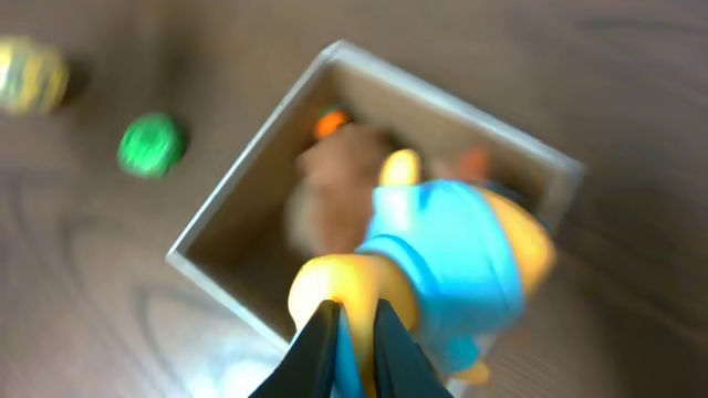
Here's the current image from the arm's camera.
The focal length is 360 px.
> How far from the container near (227, 243) is the surface at (66, 316)? Measure in millimetres. Roughly is fine. Just the number.
195
> How far apart are the surface at (675, 257) and the surface at (115, 76) in real space, point to point? Measure in millimetres. Roughly is fine. Just the number.
583
> What's the range from the camera to the container near (227, 243)? Measure in millimetres. Roughly is fine. Just the number.
279
> How far into the scene is the surface at (101, 187), counting from the camera? Measure in millimetres. Roughly is fine. Just the number.
371
> The surface at (115, 76) closer than the surface at (66, 316)? Write 1 for yes and 0 for no.
0
> Compare the depth of the surface at (38, 164) and the surface at (541, 333). Which is farther?
surface at (38, 164)
> What's farther from the viewpoint: the surface at (675, 257) or the surface at (189, 136)?
surface at (189, 136)
> How distant is the surface at (101, 187) from the surface at (189, 136)? Measure in millimetres. Roughly is fine. Just the number.
105
